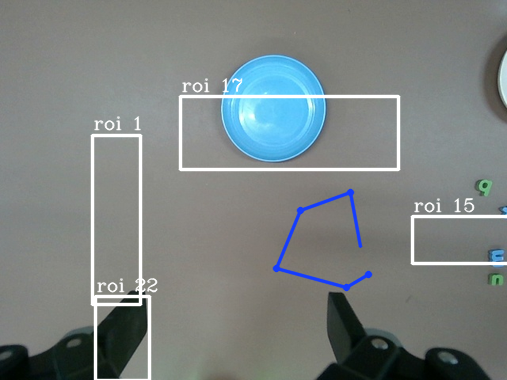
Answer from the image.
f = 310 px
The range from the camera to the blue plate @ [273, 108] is 603 mm.
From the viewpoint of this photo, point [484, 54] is 586 mm away.
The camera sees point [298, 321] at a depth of 674 mm.
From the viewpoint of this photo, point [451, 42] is 584 mm away.
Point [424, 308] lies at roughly 664 mm from the camera.
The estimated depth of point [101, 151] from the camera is 630 mm.
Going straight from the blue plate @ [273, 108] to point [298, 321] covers 460 mm.
